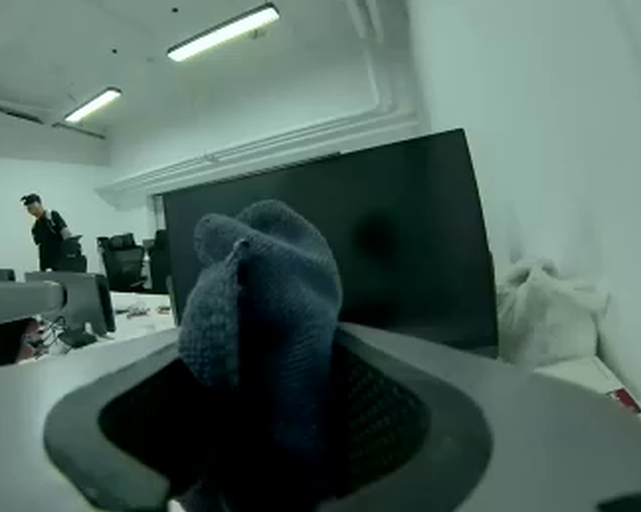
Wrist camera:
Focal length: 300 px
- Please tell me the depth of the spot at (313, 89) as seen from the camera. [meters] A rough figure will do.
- Roughly 3.2 m.
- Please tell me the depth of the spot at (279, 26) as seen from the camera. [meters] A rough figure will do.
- Roughly 2.8 m.
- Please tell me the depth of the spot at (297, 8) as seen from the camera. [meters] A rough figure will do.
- Roughly 2.5 m.
